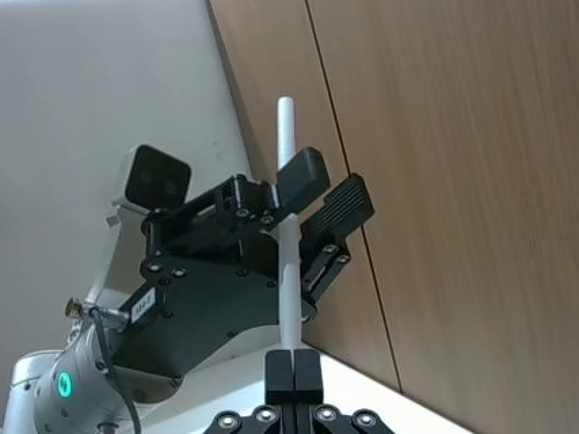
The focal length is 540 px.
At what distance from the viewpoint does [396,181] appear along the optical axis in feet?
1.825

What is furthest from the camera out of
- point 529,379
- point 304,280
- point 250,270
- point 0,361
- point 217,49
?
point 217,49

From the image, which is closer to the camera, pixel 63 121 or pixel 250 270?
pixel 250 270

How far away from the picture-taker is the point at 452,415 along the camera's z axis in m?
0.573

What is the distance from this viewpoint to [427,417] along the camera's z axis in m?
0.593

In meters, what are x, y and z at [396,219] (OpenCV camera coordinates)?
(0.113, 0.003, 0.576)

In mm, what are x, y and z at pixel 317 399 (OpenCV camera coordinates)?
(8, 55, 158)

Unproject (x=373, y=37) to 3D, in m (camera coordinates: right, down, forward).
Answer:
(0.081, -0.173, 0.529)

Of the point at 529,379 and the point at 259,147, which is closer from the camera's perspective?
the point at 529,379

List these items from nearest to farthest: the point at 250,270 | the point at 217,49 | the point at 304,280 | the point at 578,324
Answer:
the point at 250,270, the point at 304,280, the point at 578,324, the point at 217,49

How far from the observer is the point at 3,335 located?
82.4 cm

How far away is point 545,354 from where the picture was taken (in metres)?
0.427

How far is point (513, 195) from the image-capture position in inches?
16.38

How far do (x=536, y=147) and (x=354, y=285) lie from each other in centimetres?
36.8

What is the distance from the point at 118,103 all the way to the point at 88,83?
0.056 metres

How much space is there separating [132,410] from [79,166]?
2.248 feet

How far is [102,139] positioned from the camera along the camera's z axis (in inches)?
34.59

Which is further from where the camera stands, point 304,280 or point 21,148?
point 21,148

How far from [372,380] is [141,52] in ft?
2.114

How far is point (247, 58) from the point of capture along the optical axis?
850 mm

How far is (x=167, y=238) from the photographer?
8.18 inches

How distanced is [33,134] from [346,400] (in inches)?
24.77

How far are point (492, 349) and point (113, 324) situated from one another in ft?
1.187
